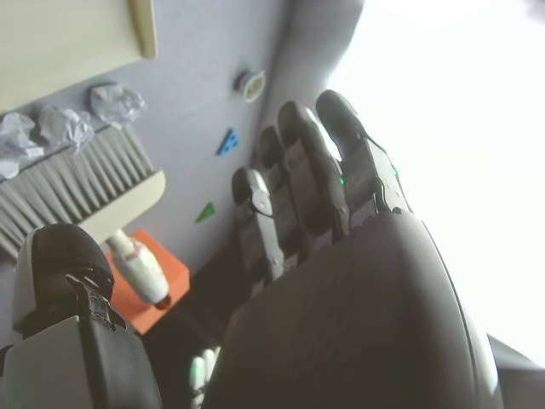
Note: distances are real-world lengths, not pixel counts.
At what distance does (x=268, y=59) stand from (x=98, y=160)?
27.7cm

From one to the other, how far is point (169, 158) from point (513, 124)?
1.445 ft

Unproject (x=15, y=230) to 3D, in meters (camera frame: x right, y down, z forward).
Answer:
(-0.239, 0.011, 0.238)

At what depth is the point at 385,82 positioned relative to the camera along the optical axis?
0.387m

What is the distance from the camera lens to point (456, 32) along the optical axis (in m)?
0.300

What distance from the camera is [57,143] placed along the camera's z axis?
211 millimetres

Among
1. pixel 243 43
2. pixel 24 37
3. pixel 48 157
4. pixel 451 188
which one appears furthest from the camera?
pixel 451 188

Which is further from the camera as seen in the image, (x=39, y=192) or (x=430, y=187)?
(x=430, y=187)

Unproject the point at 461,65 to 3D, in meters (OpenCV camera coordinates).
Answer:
(0.196, -0.176, 0.321)

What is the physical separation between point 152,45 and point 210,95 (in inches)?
5.23

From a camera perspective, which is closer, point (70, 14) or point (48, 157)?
point (70, 14)

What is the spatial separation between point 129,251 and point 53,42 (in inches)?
8.17

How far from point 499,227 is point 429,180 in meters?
0.139

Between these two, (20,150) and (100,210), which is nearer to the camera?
(20,150)

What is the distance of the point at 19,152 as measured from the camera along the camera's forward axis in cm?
19.6

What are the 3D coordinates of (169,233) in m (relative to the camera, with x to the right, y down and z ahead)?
(-0.230, 0.030, 0.527)

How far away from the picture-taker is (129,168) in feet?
0.973

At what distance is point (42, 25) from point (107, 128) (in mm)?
101

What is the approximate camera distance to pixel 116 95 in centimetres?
23.6

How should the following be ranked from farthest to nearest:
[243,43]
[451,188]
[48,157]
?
[451,188] > [243,43] > [48,157]

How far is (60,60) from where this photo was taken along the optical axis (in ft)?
0.636

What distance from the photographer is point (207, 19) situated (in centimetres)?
27.9

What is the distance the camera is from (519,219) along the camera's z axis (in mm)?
432
